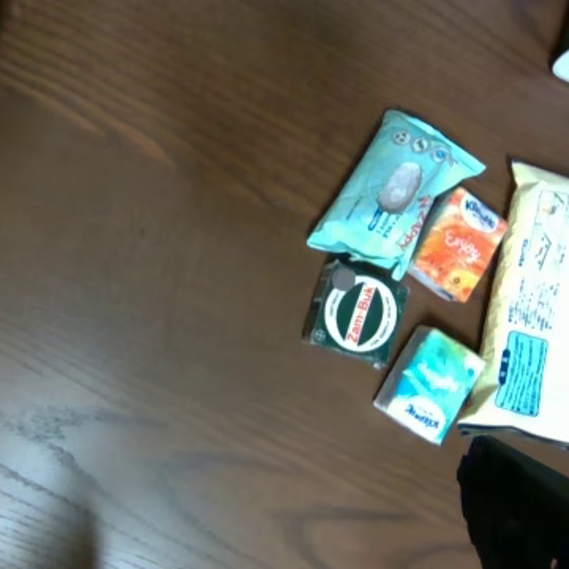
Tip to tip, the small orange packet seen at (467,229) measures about 2.9in.
